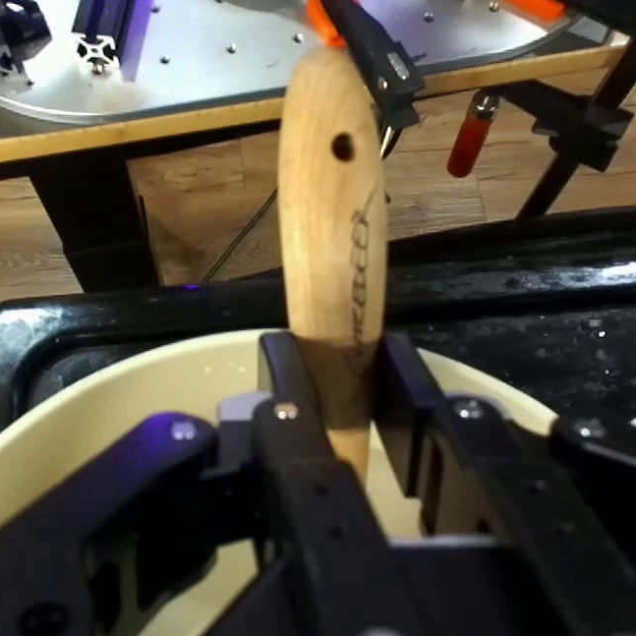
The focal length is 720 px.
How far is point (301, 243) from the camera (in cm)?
15.7
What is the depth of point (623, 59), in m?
0.43
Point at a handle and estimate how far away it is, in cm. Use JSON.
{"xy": [330, 178], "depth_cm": 15.2}
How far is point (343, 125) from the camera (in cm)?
15.0
